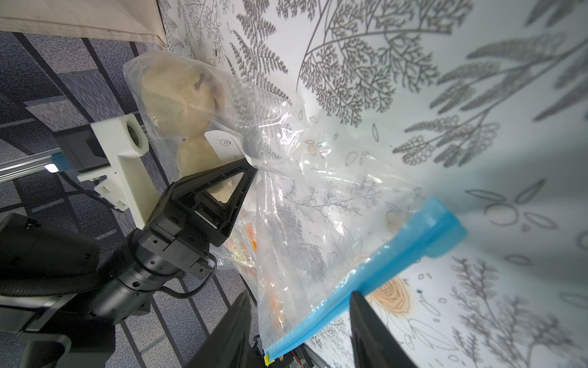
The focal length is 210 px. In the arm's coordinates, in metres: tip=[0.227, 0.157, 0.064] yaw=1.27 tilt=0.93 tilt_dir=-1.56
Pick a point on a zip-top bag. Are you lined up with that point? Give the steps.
Zip-top bag: pixel (318, 206)
Where the gripper would land, going straight down: (374, 236)
Offset right in the picture ≈ -0.047 m
Offset up in the picture ≈ -0.015 m, after correcting for the viewing angle (in raw pixels, the point is above the landing spot)
Picture right, in the arm's axes = (cos(yaw), sin(yaw)) = (cos(1.27), sin(1.27)) = (0.296, 0.955)
Picture up, in the arm's axes = (-sin(yaw), cos(yaw)) = (-0.955, 0.296)
Move = offset right × picture right + offset up × picture up = -0.047 × (0.296, 0.955) + (-0.015) × (-0.955, 0.296) = (0.000, -0.049) m
New position = tip + move = (0.227, 0.157) + (0.000, -0.049) = (0.227, 0.108) m
Distance to move = √(0.000² + (-0.049)²) = 0.049 m
Lined up (within 0.02 m)? 0.049 ≥ 0.02, so no
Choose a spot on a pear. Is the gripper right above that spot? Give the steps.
Pear: pixel (174, 95)
Where the gripper would land, going straight down: (374, 236)
Offset right in the picture ≈ -0.220 m
Offset up in the picture ≈ 0.027 m
Picture right, in the arm's axes = (cos(yaw), sin(yaw)) = (cos(1.27), sin(1.27)) = (0.296, 0.955)
Picture up, in the arm's axes = (-sin(yaw), cos(yaw)) = (-0.955, 0.296)
Move = offset right × picture right + offset up × picture up = -0.220 × (0.296, 0.955) + 0.027 × (-0.955, 0.296) = (-0.091, -0.202) m
New position = tip + move = (0.227, 0.157) + (-0.091, -0.202) = (0.136, -0.045) m
Distance to move = √((-0.091)² + (-0.202)²) = 0.222 m
Lined up (within 0.02 m)? 0.222 ≥ 0.02, so no
